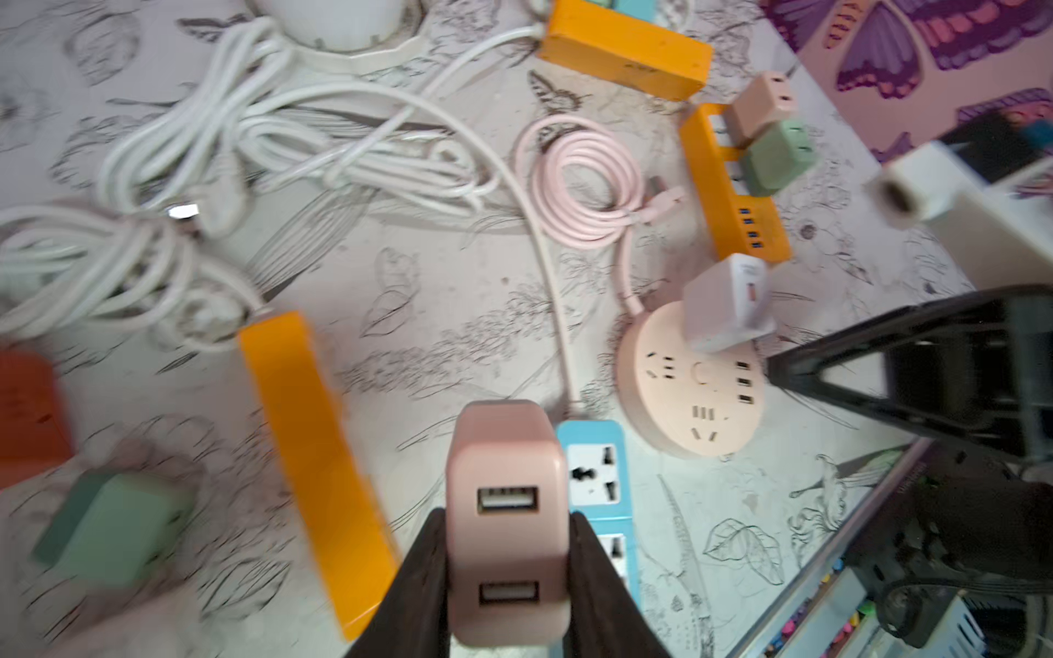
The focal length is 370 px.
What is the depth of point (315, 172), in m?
0.26
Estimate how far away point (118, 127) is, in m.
0.26
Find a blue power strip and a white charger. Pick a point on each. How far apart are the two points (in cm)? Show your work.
Blue power strip: pixel (592, 455), depth ≈ 23.8 cm
White charger: pixel (723, 307), depth ≈ 24.3 cm
Offset in the image plane ≈ 12.5 cm
Depth offset = 24.3 - 23.8 = 0.5 cm
Total distance = √(offset in the image plane² + depth offset²) = √(12.5² + 0.5²) = 12.5 cm
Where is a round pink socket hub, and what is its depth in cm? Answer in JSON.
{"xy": [690, 392], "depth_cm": 26.7}
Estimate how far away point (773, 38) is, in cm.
47.5
